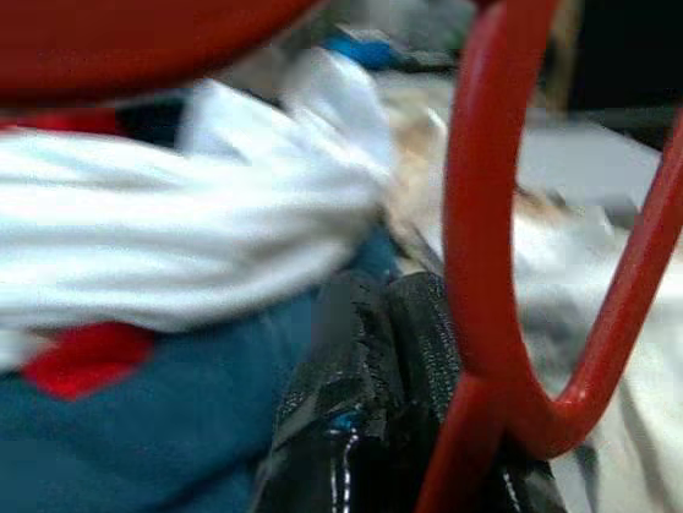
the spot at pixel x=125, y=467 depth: 7.4 in
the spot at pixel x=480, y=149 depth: 2.1 in
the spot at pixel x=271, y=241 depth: 9.4 in
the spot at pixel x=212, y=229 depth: 8.9 in
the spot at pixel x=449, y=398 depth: 2.4 in
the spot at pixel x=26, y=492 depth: 6.8 in
